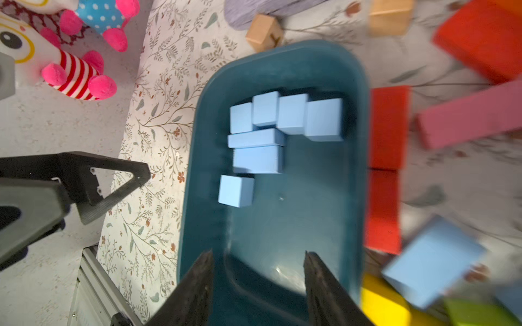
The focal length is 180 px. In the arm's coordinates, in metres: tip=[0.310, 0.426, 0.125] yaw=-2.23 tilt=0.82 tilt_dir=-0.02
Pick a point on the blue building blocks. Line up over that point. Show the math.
Blue building blocks: at (258, 158)
Spot straight below the gripper: (317, 229)
Offset right in the image ~ -0.056 m
Offset up in the image ~ 0.069 m
Image right, in the arm's axes = (cos(yaw), sin(yaw)) = (cos(-2.23), sin(-2.23)) = (-0.612, -0.790)
Image up, in the arm's axes = (-sin(yaw), cos(yaw)) = (0.790, -0.612)
Move = offset right * image right + offset up * image up = -0.056 * (-0.612, -0.790) + 0.069 * (0.790, -0.612) = (0.089, 0.002) m
Target = tip + move = (0.310, 0.426) + (0.089, 0.002) = (0.399, 0.428) m
Length of the move = sqrt(0.089**2 + 0.002**2) = 0.089 m
Lined up before the move (within 0.02 m)? 0.089 >= 0.02, so no
